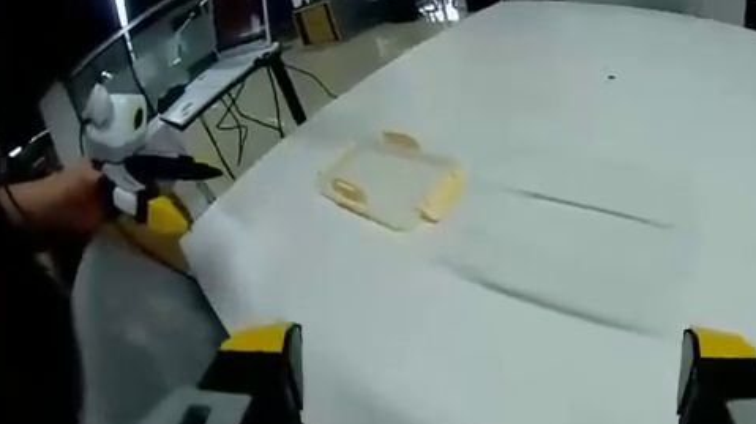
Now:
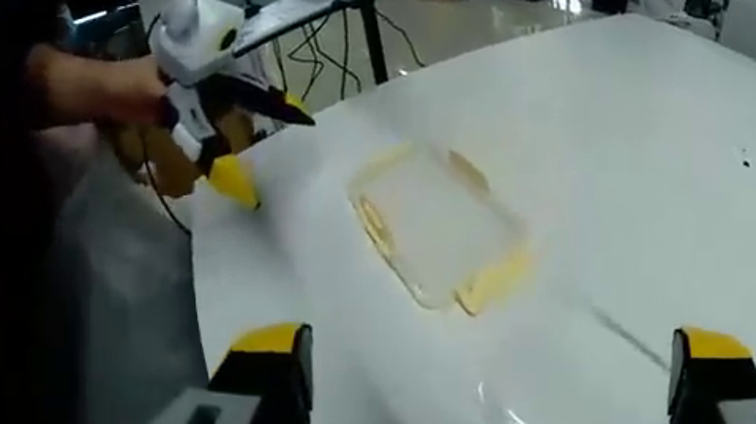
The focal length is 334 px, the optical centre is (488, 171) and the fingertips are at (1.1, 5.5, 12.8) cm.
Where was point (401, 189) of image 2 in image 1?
[359, 169]
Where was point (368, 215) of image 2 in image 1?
[342, 189]
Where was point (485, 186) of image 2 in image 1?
[416, 146]
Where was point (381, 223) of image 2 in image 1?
[354, 188]
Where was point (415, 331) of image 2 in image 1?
[396, 249]
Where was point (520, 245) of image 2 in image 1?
[455, 170]
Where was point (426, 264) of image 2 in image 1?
[392, 205]
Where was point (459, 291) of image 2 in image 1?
[422, 208]
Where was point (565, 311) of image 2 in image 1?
[501, 198]
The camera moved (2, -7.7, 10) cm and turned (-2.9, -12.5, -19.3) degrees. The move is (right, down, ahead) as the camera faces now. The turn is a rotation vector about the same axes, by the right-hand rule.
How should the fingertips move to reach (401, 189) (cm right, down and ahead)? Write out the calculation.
In image 1: (359, 169)
Lens distortion: small
Corrected for the turn = (359, 169) rotated by (2.9, 12.5, 19.3) degrees = (446, 124)
Parallax in y = 124 - 189 = -65 px
Pixels from centre = 124 - 171 = -47 px
Depth = (focal length × move down - pixels from centre × move ahead) / parallax = (334 × (-7.7) - (-47) × 10) / (-65) = (-2571.8 - (-470)) / (-65) = -2101.8 / (-65) = 32.3 cm
Right of the camera ≈ -8.6 cm
Down from the camera ≈ 1.9 cm
From the fingertips = (right, down, depth) - fingertips = (-8.6, 1.9, 32.3) - (1.1, 5.5, 12.8) = (-9.7, -3.6, 19.5) cm
Is that point where the fingertips would close? no
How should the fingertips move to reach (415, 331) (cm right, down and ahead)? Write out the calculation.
In image 1: (396, 249)
Lens distortion: too large to triangulate
Depth by eye ≈ 21.2 cm
Right of the camera ≈ -5.1 cm
Down from the camera ≈ 11.3 cm
From the fingertips = (right, down, depth) - fingertips = (-5.1, 11.3, 21.2) - (1.1, 5.5, 12.8) = (-6.2, 5.8, 8.4) cm
Is that point where the fingertips would close? no
